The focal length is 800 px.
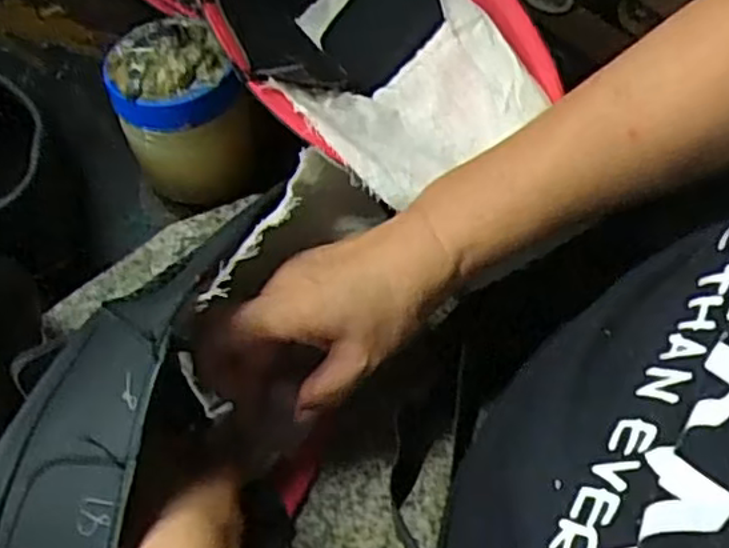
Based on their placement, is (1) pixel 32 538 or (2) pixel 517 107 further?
(2) pixel 517 107

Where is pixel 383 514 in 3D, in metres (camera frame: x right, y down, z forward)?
(0.010, 0.125, 0.419)

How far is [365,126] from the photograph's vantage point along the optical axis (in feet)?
1.463

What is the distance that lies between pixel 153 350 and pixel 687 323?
0.202 metres

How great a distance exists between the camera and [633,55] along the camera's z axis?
0.339 meters

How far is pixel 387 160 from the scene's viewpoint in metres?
0.422

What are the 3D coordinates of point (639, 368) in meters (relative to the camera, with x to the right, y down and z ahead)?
(0.091, 0.031, 0.265)

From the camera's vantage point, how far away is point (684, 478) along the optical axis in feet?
0.655

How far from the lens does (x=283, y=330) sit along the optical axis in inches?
14.30

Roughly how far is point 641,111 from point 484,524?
0.586 ft

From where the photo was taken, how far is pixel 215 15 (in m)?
0.452

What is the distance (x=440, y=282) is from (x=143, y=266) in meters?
0.209

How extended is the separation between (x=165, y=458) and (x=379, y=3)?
293mm

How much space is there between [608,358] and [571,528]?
2.62 inches

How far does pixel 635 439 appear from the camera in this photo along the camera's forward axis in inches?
9.79

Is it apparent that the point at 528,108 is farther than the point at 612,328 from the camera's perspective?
Yes

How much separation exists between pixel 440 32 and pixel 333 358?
0.199 meters

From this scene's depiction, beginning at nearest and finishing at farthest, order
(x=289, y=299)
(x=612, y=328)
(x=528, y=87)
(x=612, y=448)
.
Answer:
1. (x=612, y=448)
2. (x=612, y=328)
3. (x=289, y=299)
4. (x=528, y=87)

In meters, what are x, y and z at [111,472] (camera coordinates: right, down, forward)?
(-0.099, 0.078, 0.315)

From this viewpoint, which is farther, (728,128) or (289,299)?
(289,299)

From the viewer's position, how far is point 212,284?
35.0 centimetres

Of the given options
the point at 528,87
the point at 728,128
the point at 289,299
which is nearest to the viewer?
the point at 728,128

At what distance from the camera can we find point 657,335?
10.60 inches
